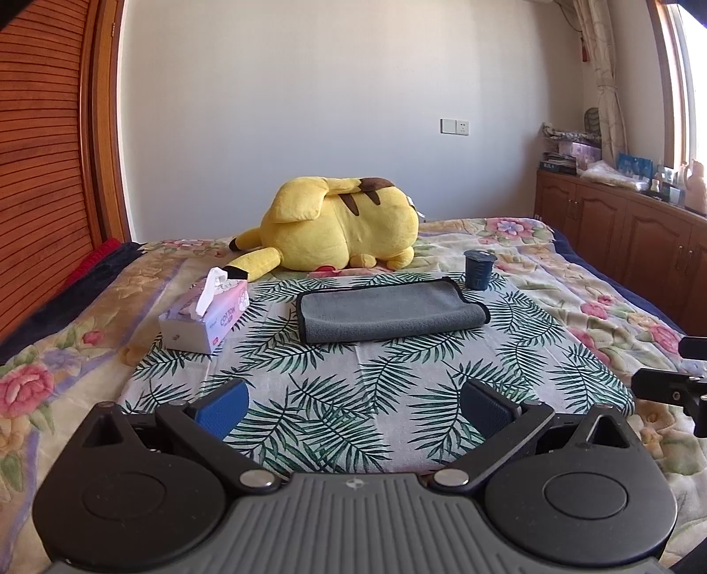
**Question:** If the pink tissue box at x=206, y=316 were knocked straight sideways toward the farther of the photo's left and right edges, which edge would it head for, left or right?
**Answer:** right

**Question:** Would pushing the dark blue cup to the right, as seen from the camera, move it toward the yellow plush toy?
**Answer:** no

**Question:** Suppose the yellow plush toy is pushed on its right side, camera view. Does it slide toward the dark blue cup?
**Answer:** no

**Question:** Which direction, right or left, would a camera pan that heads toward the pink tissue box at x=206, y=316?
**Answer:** left

